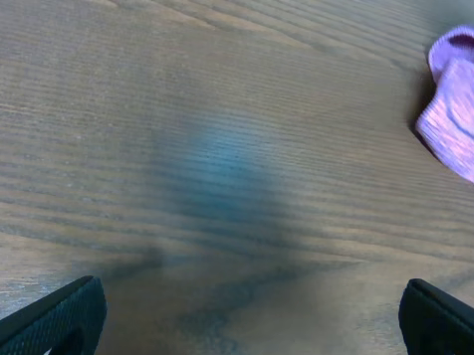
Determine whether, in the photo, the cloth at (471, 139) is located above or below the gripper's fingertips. Above.
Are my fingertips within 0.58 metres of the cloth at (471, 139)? Yes.
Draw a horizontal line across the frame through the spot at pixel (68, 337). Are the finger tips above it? Yes.
